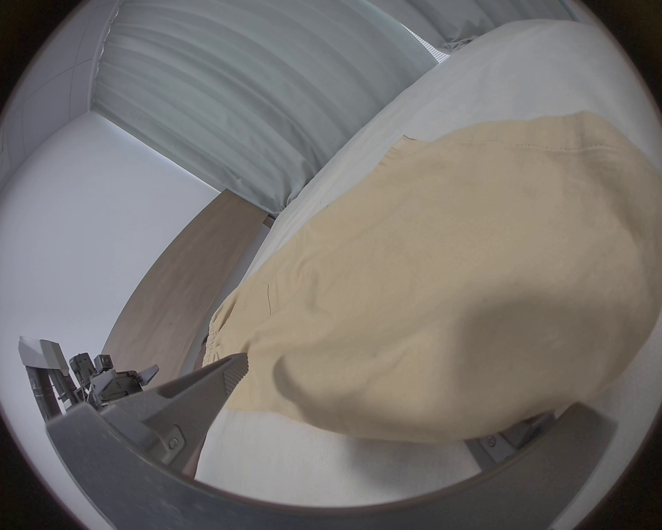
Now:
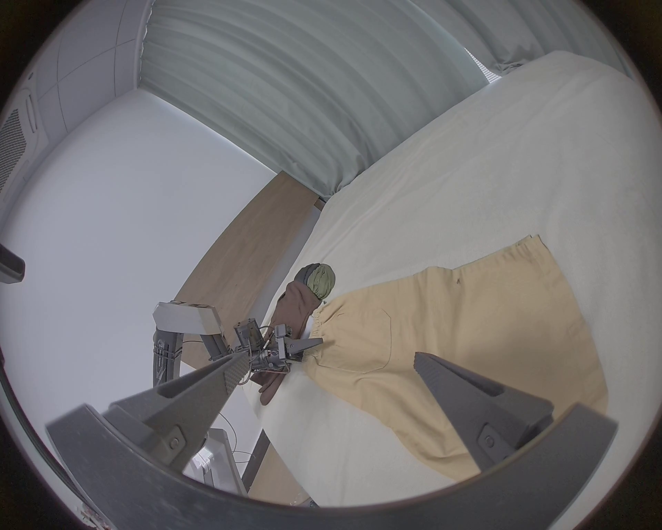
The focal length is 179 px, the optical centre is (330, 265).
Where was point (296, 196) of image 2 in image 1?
[241, 215]
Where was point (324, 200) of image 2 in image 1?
[273, 217]
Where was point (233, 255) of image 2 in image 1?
[167, 288]
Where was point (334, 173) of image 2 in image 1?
[280, 185]
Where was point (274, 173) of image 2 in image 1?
[218, 192]
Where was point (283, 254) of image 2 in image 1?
[226, 282]
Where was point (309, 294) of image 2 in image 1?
hidden
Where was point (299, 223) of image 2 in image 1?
[244, 245]
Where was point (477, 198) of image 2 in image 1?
[448, 131]
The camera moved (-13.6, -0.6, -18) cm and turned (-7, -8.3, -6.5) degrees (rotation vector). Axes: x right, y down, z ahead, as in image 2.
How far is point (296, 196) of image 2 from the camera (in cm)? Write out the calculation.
In image 1: (241, 215)
Lens distortion: too large to triangulate
Estimated depth ≈ 136.7 cm
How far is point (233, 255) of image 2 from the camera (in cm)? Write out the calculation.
In image 1: (167, 288)
Lens distortion: too large to triangulate
Estimated depth ≈ 100.1 cm
